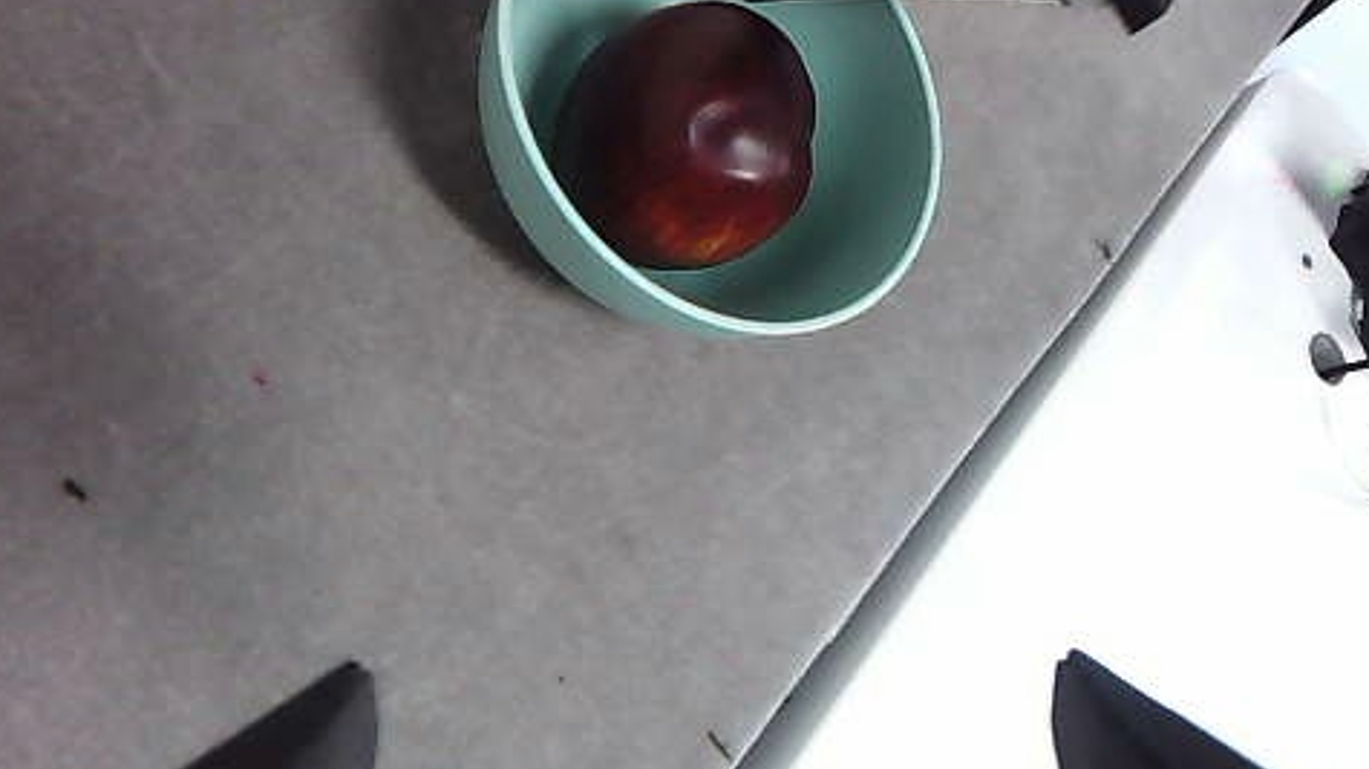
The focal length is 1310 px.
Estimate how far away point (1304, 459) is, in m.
0.468
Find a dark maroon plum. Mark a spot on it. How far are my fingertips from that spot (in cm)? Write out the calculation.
Where the fingertips would meet: pixel (730, 693), depth ≈ 12.3 cm
Dark maroon plum: pixel (681, 159), depth ≈ 29.5 cm
Ahead = object depth - fingertip depth = 29.5 - 12.3 = 17.2 cm
Right of the fingertips ≈ -1.0 cm
Down from the fingertips ≈ -7.9 cm
Total distance = sqrt(ahead^2 + right^2 + down^2) = sqrt(17.2^2 + (-1.0)^2 + (-7.9)^2) = 19.0 cm
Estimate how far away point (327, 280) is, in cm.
30.3
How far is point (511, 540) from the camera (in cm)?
31.1
